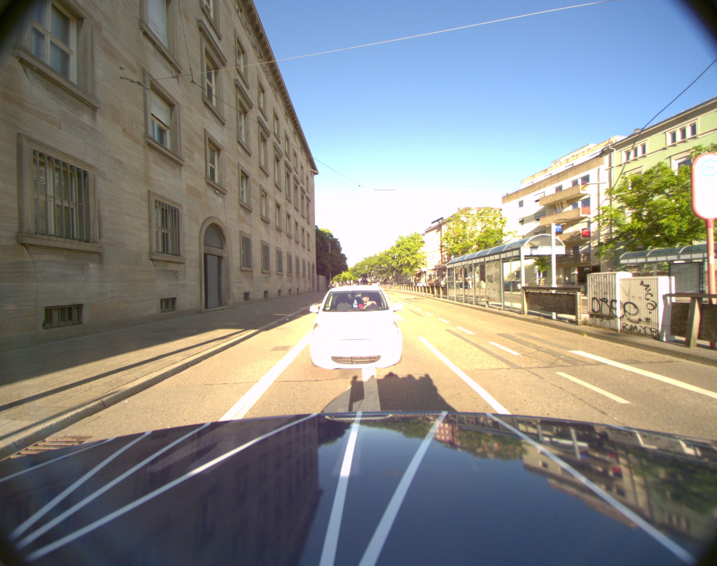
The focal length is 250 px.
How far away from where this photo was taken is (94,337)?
6971mm

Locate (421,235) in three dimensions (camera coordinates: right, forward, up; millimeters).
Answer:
(18478, 74949, 14941)

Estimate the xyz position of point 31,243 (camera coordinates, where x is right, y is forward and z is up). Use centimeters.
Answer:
(-733, 562, 95)

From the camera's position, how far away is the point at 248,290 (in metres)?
16.6

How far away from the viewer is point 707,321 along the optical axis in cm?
453

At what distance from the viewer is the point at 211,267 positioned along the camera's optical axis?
12.8m

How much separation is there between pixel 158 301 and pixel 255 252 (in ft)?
29.7

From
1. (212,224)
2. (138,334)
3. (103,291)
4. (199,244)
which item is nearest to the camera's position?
(103,291)

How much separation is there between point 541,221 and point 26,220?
4637 centimetres

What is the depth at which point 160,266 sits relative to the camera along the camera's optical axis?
9361 mm

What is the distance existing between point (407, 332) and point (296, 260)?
22951mm

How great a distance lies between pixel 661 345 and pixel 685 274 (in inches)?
569

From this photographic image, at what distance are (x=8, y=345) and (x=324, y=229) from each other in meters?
57.5

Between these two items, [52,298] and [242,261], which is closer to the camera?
[52,298]

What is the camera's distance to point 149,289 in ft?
29.0

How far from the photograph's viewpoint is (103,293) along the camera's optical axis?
23.9ft

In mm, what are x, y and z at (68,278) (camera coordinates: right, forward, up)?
(-7433, 6424, 194)

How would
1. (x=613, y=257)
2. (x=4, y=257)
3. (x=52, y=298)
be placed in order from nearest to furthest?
(x=4, y=257)
(x=52, y=298)
(x=613, y=257)

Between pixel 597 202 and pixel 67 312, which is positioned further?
pixel 597 202

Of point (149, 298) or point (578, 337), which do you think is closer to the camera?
point (578, 337)

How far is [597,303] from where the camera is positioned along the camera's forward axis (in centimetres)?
651

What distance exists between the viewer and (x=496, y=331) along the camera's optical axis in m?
7.86

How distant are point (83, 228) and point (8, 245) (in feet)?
5.30
